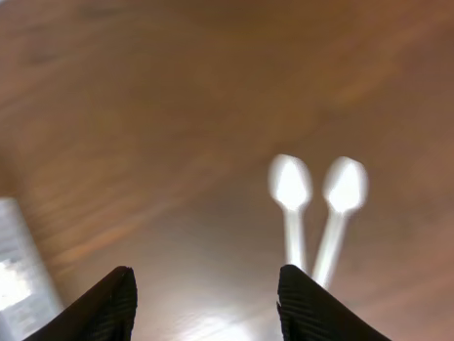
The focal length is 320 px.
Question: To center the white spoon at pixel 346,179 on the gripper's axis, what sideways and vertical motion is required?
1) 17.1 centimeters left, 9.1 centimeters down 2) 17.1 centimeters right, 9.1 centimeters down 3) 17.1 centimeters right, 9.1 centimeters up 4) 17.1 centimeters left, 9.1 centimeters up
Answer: 2

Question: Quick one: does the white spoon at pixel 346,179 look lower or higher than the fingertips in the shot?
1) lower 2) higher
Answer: 2

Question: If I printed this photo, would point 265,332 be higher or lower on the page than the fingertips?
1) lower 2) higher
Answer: 1

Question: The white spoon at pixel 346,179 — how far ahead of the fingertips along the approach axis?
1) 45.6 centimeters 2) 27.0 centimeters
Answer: 2

